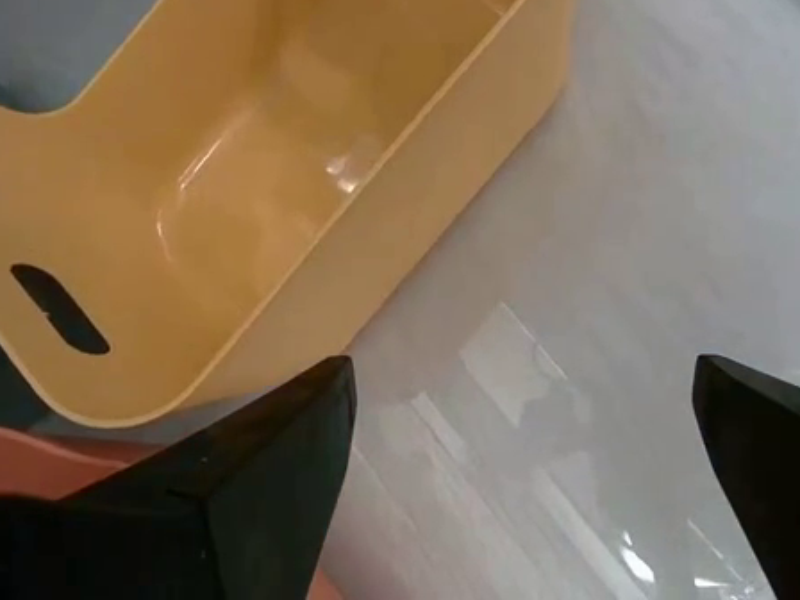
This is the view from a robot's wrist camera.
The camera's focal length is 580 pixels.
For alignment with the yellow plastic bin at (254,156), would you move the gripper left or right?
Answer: Left.
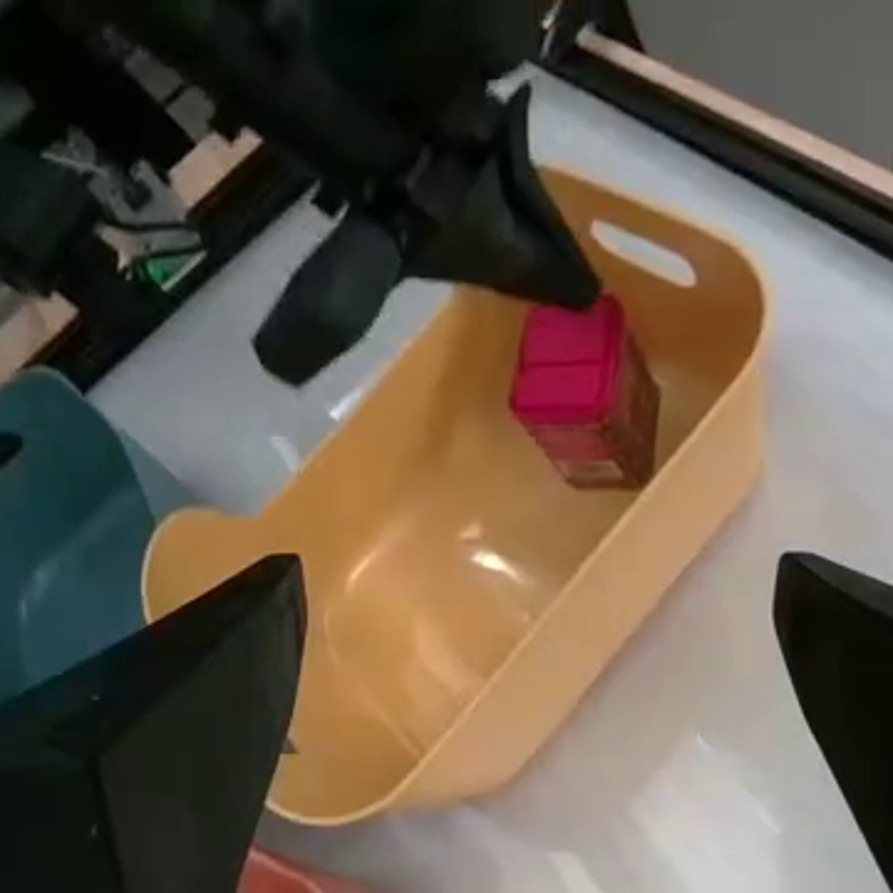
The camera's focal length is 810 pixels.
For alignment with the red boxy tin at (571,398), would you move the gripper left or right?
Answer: Right.
